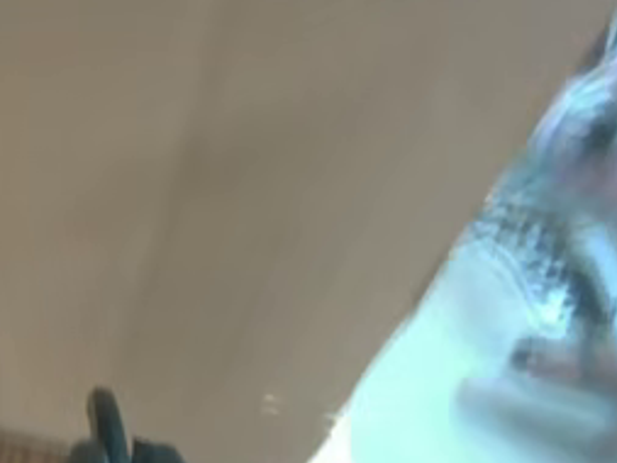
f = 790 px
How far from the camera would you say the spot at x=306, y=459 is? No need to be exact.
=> 0.54 meters
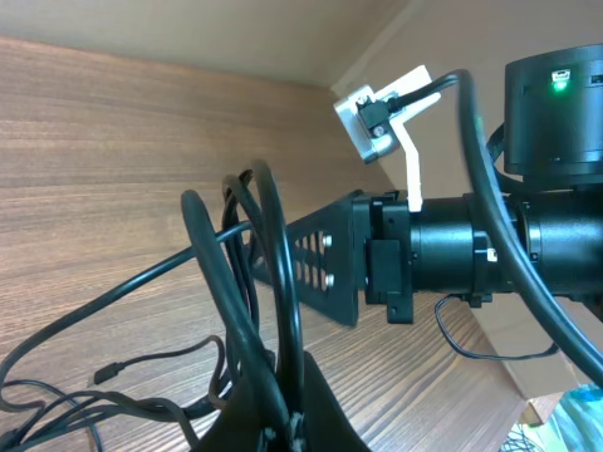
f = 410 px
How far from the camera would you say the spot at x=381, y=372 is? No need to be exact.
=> 0.60 meters
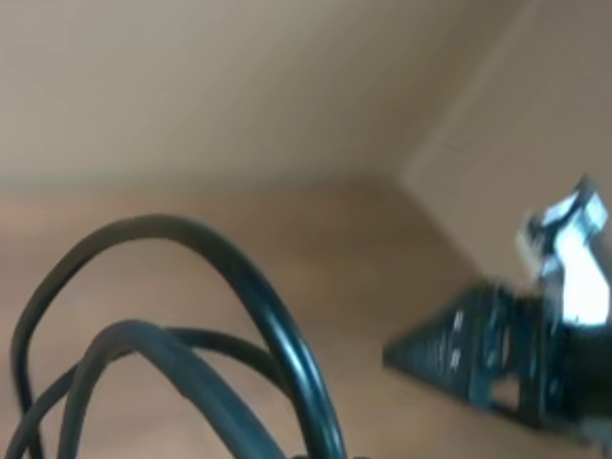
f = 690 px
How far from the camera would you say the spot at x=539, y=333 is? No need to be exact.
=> 0.36 meters
